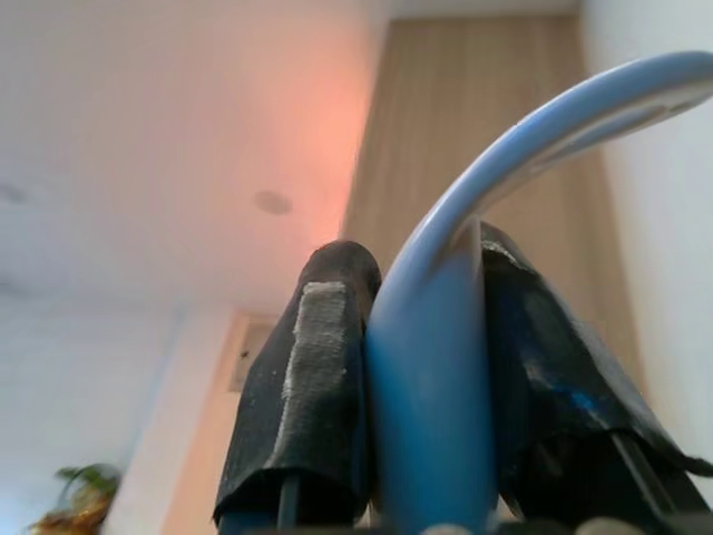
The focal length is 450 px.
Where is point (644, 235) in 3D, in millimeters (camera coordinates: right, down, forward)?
(520, -48, 807)

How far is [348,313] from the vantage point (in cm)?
7.1

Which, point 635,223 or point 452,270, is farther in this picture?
point 635,223

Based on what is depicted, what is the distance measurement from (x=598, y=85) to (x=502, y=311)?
0.110ft

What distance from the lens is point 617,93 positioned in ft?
0.194

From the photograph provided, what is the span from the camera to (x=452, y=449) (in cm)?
6.2

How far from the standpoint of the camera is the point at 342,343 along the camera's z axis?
66 millimetres

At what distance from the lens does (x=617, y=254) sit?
824 mm

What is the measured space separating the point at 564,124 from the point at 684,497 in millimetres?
56

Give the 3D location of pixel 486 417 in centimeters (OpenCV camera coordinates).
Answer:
(1.9, 2.3, 6.6)

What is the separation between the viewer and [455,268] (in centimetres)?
6.3

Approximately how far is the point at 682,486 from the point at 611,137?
0.169ft

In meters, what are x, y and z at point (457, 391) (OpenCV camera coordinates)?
(0.014, 0.018, 0.064)

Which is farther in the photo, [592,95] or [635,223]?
[635,223]

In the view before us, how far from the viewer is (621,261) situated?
0.822 meters

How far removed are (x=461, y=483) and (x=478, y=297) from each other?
0.026 m

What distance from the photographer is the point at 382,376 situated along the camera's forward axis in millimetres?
64

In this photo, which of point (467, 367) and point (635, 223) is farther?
point (635, 223)

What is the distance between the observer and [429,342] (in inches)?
2.47
